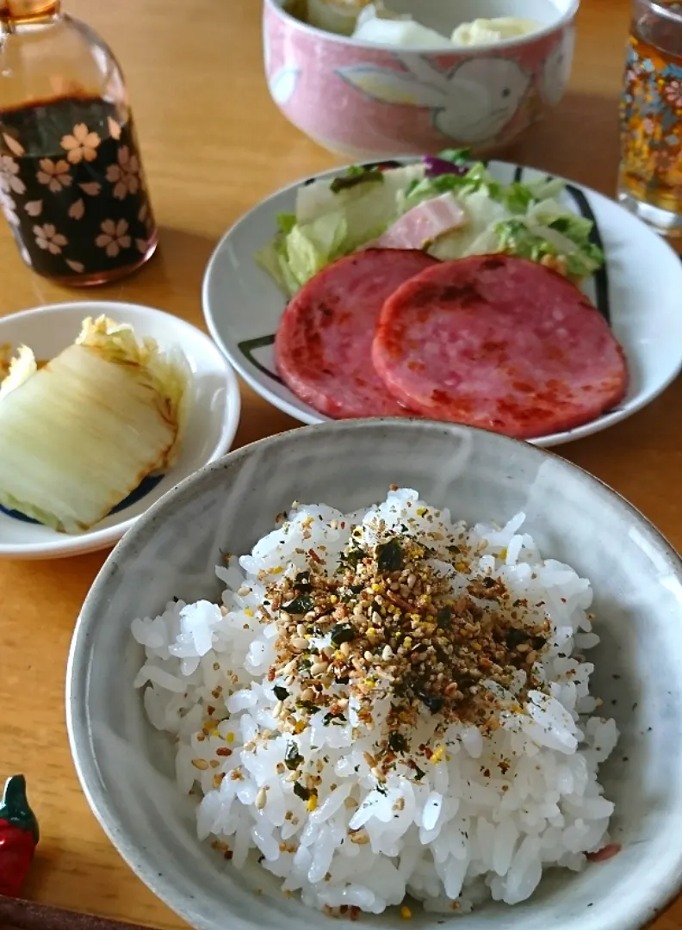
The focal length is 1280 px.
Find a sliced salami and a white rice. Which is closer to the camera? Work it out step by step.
Sliced salami: at (499, 348), depth ≈ 40.9 cm
White rice: at (404, 816), depth ≈ 30.5 cm
Compare the depths: 30.5 < 40.9
Closer: white rice
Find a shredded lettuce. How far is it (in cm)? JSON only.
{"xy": [414, 185], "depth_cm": 47.1}
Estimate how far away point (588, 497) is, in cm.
32.7
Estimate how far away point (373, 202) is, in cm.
47.4
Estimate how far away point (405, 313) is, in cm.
41.3
